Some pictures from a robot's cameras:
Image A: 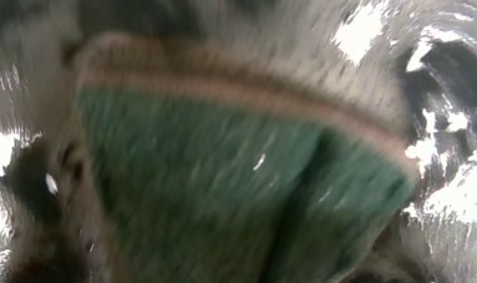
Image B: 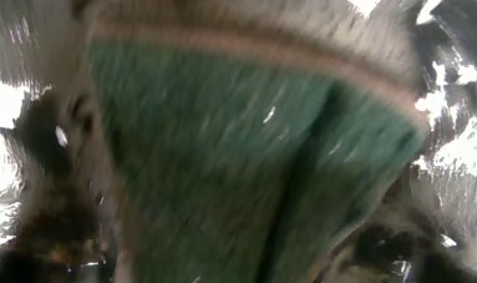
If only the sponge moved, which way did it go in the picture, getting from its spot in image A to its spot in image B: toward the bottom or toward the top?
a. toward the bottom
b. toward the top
b.

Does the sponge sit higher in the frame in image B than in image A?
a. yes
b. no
a.

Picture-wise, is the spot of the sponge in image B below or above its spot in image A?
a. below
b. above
b.

